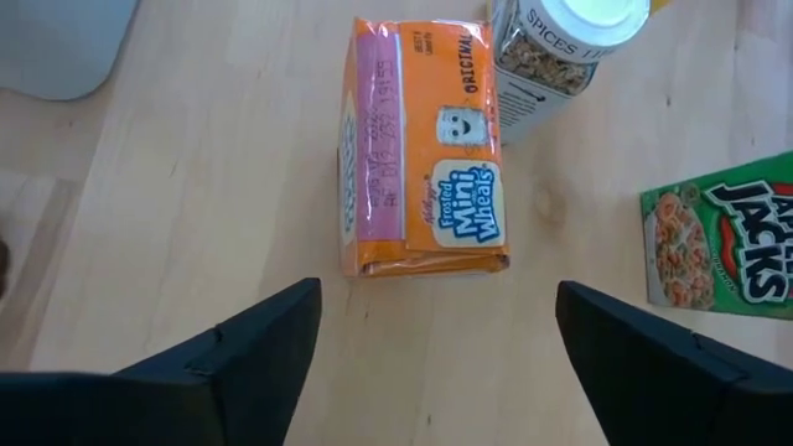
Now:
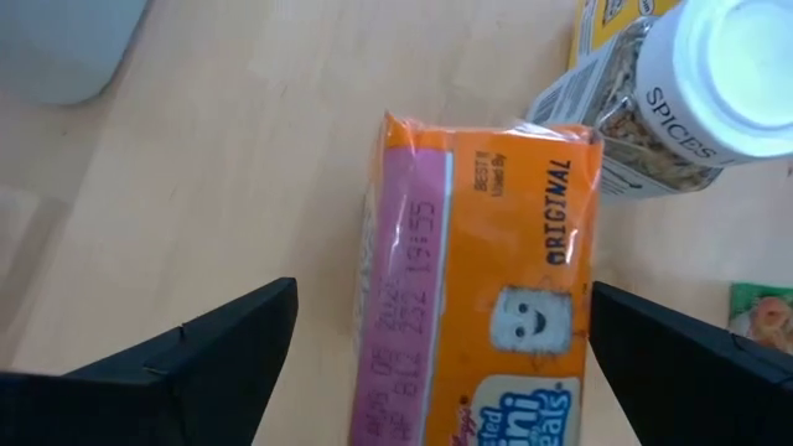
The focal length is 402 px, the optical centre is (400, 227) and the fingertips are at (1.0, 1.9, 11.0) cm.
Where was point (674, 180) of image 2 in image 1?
[563, 84]
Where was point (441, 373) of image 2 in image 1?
[410, 160]
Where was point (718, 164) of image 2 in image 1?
[583, 58]
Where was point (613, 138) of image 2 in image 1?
[515, 58]
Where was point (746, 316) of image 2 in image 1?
[653, 215]
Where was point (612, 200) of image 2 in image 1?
[530, 119]
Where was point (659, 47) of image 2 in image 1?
out of view
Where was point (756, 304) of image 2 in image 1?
[658, 203]
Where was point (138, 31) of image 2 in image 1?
[129, 32]
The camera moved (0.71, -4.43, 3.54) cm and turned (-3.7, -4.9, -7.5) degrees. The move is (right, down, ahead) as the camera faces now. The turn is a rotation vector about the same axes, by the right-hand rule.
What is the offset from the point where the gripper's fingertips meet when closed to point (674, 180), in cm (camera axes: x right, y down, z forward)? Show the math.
In image 1: (563, 84)
Lens distortion: small
Without the rotation = (563, 84) rotated by (3.7, 4.9, 7.5) degrees = (630, 74)
Disparity in y = 74 - 180 = -106 px
Pixels from centre = 74 - 227 = -153 px
Depth = (focal length * move down - pixels from centre * move ahead) / disparity = (402 * (-4.43) - (-153) * 3.54) / (-106) = (-1780.86 - (-541.62)) / (-106) = -1239.24 / (-106) = 11.7 cm
Right of the camera = (x - centre x) * depth / focal length = (674 - 400) * 11.7 / 402 = 8.0 cm
Down from the camera = (y - centre y) * depth / focal length = (180 - 227) * 11.7 / 402 = -1.4 cm
Offset = (right, down, depth) - fingertips = (8.0, -1.4, 11.7) - (1.0, 1.9, 11.0) = (7.0, -3.3, 0.7) cm
Is that point where the fingertips would close? no
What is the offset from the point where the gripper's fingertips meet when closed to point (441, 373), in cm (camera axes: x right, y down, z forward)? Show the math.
In image 1: (410, 160)
Lens distortion: small
Without the rotation = (410, 160) rotated by (3.7, 4.9, 7.5) degrees = (455, 137)
Disparity in y = 137 - 373 = -236 px
Pixels from centre = 137 - 227 = -90 px
Depth = (focal length * move down - pixels from centre * move ahead) / disparity = (402 * (-4.43) - (-90) * 3.54) / (-236) = (-1780.86 - (-318.6)) / (-236) = -1462.26 / (-236) = 6.2 cm
Right of the camera = (x - centre x) * depth / focal length = (441 - 400) * 6.2 / 402 = 0.6 cm
Down from the camera = (y - centre y) * depth / focal length = (373 - 227) * 6.2 / 402 = 2.3 cm
Offset = (right, down, depth) - fingertips = (0.6, 2.3, 6.2) - (1.0, 1.9, 11.0) = (-0.4, 0.4, -4.8) cm
Is that point where the fingertips would close? maybe
